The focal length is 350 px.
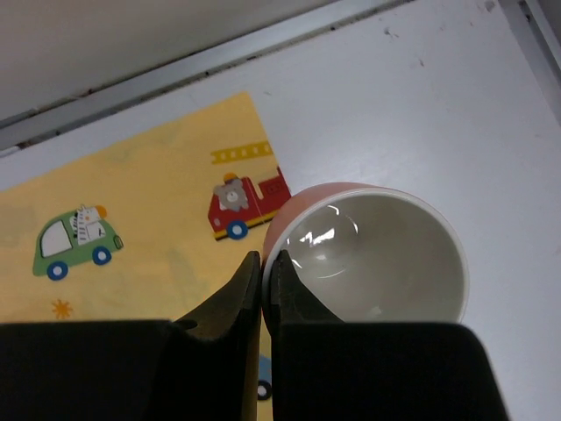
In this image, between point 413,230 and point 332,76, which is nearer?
point 413,230

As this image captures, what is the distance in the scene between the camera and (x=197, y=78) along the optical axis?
0.342m

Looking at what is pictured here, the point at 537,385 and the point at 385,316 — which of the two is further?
the point at 537,385

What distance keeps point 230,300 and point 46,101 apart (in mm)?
366

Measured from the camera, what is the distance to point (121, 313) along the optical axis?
1.021 feet

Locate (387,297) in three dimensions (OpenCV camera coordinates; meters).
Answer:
(0.052, 0.042, 0.173)

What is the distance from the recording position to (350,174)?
32.2 cm

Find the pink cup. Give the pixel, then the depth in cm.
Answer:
(377, 254), 18.0 cm

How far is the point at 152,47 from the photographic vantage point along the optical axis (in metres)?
0.333

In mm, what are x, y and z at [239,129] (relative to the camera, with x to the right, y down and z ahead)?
(-40, -79, 328)

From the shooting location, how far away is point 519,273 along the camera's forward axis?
12.13 inches

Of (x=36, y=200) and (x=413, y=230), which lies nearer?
(x=413, y=230)

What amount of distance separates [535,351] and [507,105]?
0.225 metres

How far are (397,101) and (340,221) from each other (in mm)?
197

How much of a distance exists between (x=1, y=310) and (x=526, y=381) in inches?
18.62

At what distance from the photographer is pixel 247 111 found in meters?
0.330

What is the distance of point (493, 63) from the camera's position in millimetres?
330

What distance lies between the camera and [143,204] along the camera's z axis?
0.322 metres
